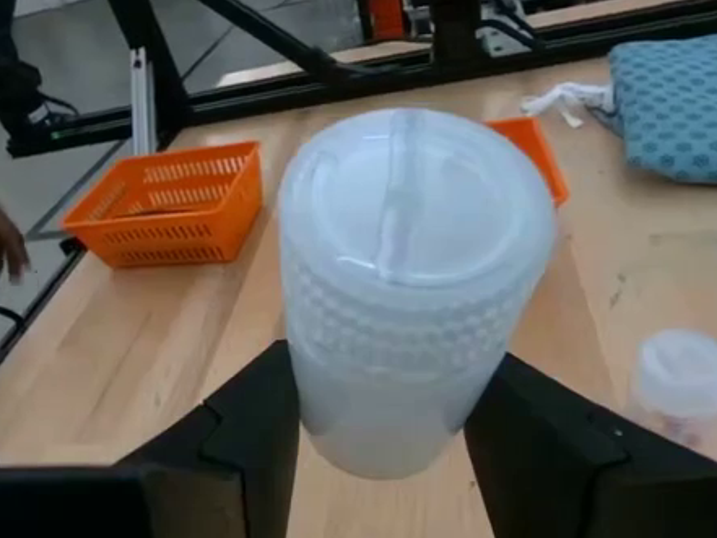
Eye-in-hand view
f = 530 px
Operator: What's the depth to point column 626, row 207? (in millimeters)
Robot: 375 mm
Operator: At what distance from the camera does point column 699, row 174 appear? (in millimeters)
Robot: 366 mm
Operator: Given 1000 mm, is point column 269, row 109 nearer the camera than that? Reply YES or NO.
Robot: YES
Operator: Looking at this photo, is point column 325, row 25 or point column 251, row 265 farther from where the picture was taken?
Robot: point column 325, row 25
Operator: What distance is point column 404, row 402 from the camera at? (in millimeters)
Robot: 68 mm
